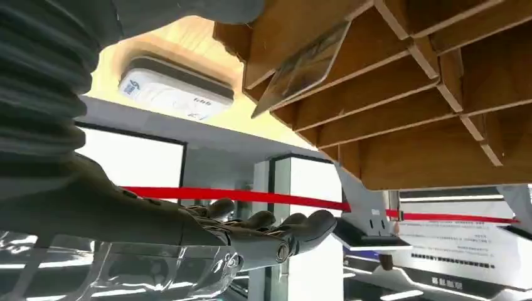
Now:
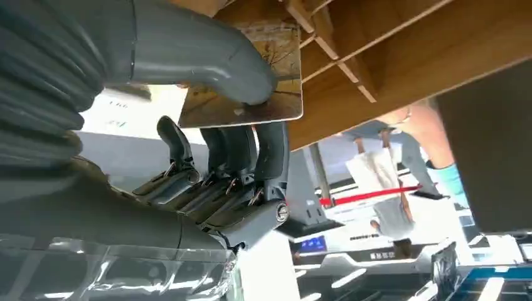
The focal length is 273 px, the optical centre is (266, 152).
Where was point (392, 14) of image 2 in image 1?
out of view
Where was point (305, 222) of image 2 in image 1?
[366, 232]
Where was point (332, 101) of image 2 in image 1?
[437, 147]
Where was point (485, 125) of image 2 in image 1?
out of view
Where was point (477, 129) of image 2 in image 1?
out of view
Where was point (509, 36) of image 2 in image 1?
out of view
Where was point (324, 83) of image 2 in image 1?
[429, 122]
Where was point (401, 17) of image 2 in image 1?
out of view
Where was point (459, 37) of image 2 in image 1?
out of view
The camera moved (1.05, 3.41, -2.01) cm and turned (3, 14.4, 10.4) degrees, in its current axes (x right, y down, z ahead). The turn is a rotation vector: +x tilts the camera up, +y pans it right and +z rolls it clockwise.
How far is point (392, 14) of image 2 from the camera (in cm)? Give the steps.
In image 1: out of view, so can't triangulate
Estimated depth ≈ 15.8 cm
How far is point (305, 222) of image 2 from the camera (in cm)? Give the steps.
In image 1: (366, 232)
Lens distortion: small
With the camera's turn undone = (366, 232) rotated by (-3, -14.4, -10.4) degrees = (308, 230)
Shift in y = 230 − 222 = 8 px, too small to triangulate
Estimated depth ≈ 147.4 cm
